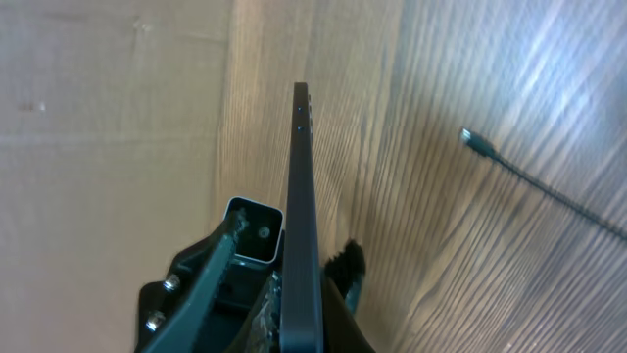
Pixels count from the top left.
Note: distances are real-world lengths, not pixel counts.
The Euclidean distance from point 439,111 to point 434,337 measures 0.224m.
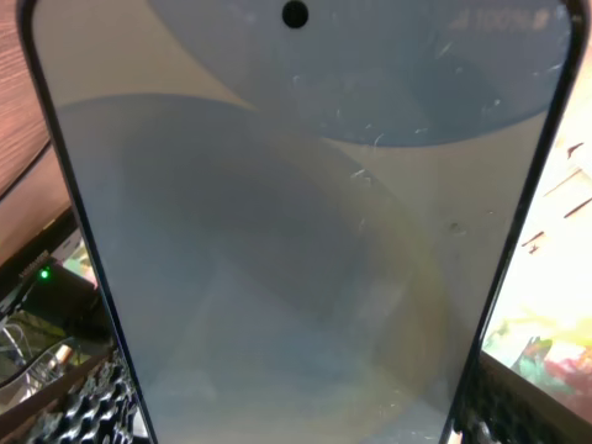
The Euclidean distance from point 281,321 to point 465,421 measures 0.049m.
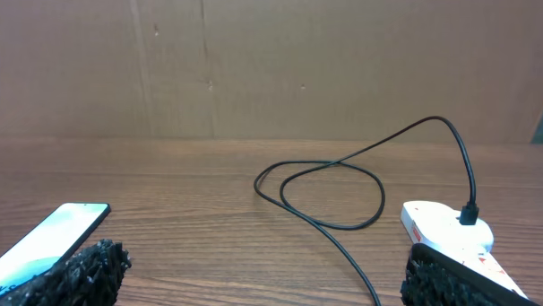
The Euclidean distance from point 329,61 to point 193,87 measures 0.276m.
